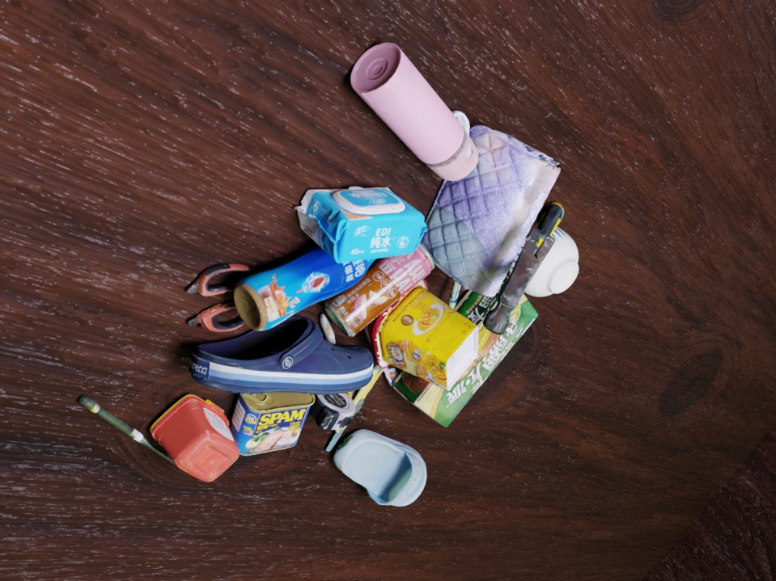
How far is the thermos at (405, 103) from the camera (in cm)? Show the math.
Edge pixels: (362, 54), (474, 169)
Real size across the view ~ 18.6 cm
Apparent size = sqrt((474 - 362)**2 + (169 - 54)**2) = 161 px
Focal length ~ 740 px
Depth = focal length * real size / apparent size = 740 * 18.6 / 161 = 85.5 cm
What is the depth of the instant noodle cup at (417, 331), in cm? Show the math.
Edge pixels: (383, 314), (466, 373)
Real size across the view ~ 13.9 cm
Apparent size = sqrt((466 - 383)**2 + (373 - 314)**2) = 102 px
Depth = focal length * real size / apparent size = 740 * 13.9 / 102 = 100.8 cm
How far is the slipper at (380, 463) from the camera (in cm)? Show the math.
Edge pixels: (349, 434), (419, 496)
Real size across the view ~ 15.4 cm
Apparent size = sqrt((419 - 349)**2 + (496 - 434)**2) = 94 px
Depth = focal length * real size / apparent size = 740 * 15.4 / 94 = 121.2 cm
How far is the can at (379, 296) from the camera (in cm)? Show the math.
Edge pixels: (333, 323), (426, 251)
Real size across the view ~ 15.4 cm
Apparent size = sqrt((426 - 333)**2 + (323 - 251)**2) = 118 px
Depth = focal length * real size / apparent size = 740 * 15.4 / 118 = 96.6 cm
